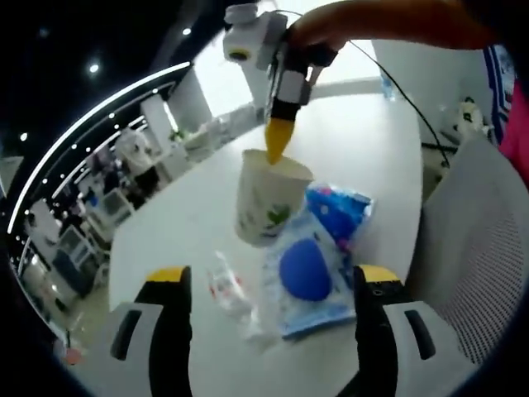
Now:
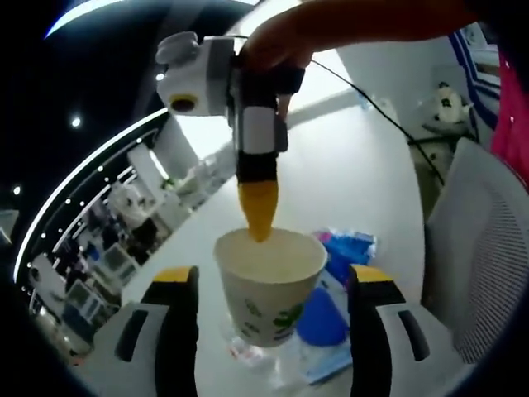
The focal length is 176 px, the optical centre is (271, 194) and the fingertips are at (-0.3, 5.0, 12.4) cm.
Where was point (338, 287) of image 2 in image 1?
[330, 242]
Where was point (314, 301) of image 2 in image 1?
[303, 251]
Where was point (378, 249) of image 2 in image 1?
[374, 211]
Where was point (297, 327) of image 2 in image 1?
[282, 273]
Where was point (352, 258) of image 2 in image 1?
[349, 215]
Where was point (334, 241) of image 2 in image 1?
[333, 197]
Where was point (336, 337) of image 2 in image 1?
[320, 293]
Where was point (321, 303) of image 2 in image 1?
[309, 254]
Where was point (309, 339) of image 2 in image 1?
[292, 289]
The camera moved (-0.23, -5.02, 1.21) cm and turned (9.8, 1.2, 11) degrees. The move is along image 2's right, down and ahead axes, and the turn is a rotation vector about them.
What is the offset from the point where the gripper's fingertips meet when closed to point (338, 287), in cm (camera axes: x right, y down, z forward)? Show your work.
Same point in image 1: (330, 242)
Lens distortion: too large to triangulate
Depth: about 25.0 cm
Right of the camera: about 11.3 cm
Down from the camera: about 15.7 cm
Offset = (right, down, depth) - fingertips = (11.3, 15.7, 25.0) - (-0.3, 5.0, 12.4) = (11.6, 10.7, 12.6) cm
Between the fingers? no
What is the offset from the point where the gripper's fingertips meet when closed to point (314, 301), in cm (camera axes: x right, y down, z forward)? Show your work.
Same point in image 1: (303, 251)
Lens distortion: too large to triangulate
Depth: about 24.8 cm
Right of the camera: about 7.2 cm
Down from the camera: about 18.0 cm
Offset = (right, down, depth) - fingertips = (7.2, 18.0, 24.8) - (-0.3, 5.0, 12.4) = (7.5, 13.0, 12.4) cm
Between the fingers? no
